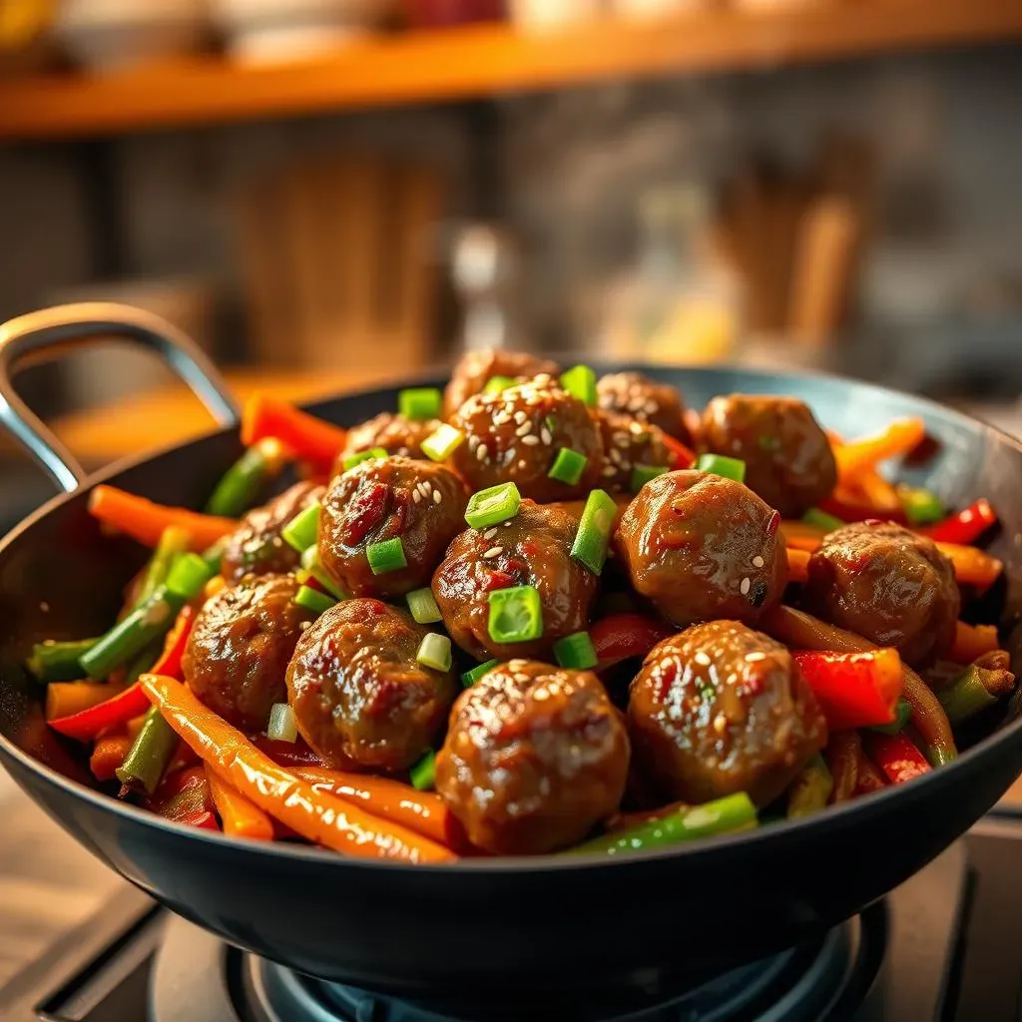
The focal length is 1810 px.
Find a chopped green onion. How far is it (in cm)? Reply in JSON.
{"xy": [677, 827], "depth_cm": 34.7}
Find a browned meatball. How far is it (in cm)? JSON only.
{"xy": [723, 715], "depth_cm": 35.3}
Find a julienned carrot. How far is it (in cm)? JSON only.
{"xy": [285, 784], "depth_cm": 37.5}
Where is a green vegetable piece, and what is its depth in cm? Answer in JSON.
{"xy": [595, 530], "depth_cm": 39.6}
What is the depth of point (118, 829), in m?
0.331
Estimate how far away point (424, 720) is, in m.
0.374
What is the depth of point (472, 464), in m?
0.427
